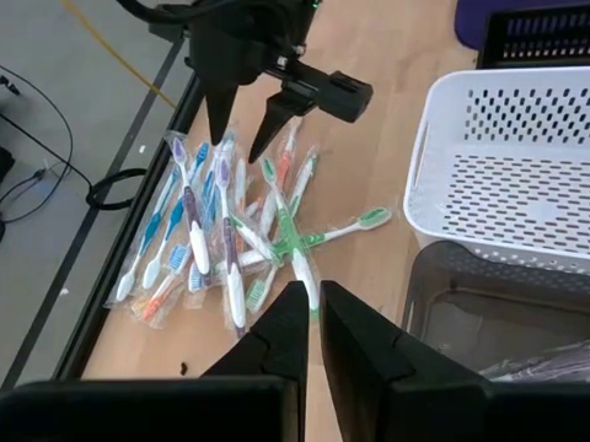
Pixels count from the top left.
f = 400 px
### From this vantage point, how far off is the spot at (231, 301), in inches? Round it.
14 inches

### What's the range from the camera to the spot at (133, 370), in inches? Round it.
15 inches

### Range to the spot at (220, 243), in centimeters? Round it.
39 centimeters

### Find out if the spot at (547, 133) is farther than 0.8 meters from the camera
no

